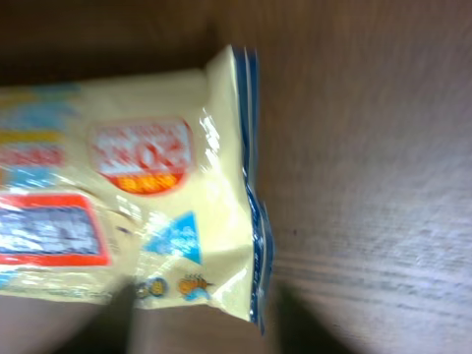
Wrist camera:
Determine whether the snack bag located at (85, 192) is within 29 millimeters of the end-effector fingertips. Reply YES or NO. NO
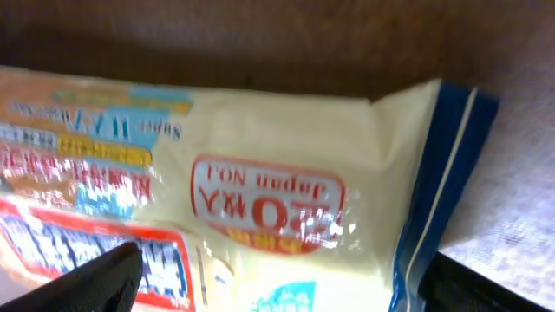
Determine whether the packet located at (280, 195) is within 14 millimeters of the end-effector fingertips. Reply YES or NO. NO
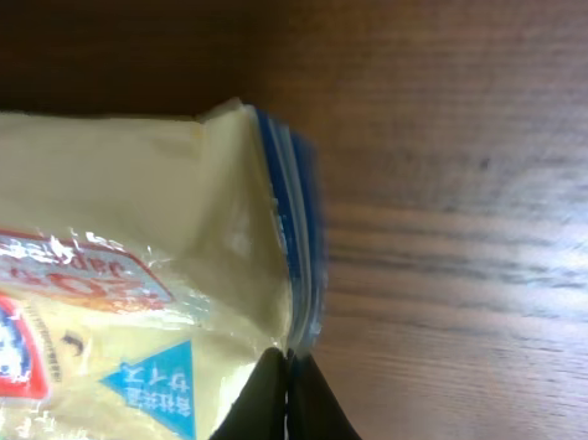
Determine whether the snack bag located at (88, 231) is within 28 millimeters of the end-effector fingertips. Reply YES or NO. NO
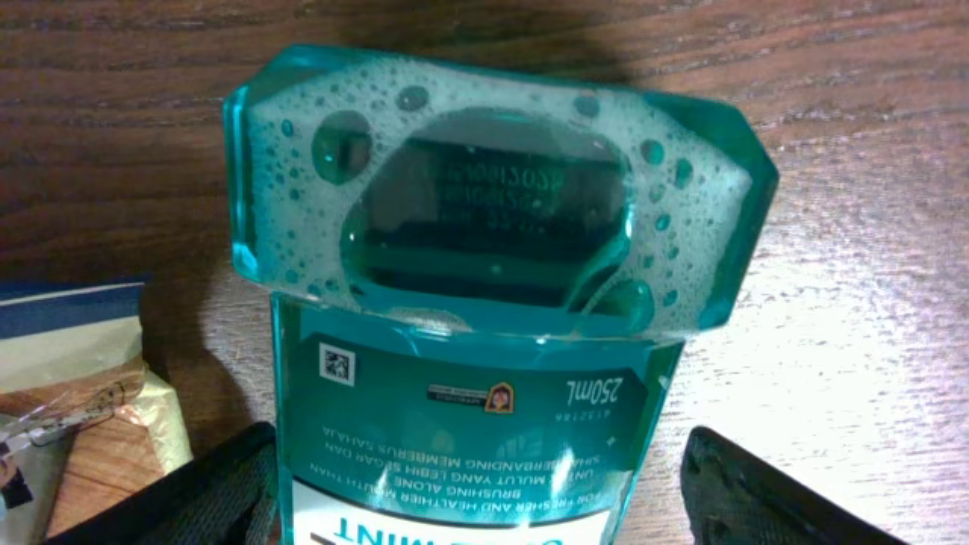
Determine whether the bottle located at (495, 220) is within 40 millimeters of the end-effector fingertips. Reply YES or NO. NO
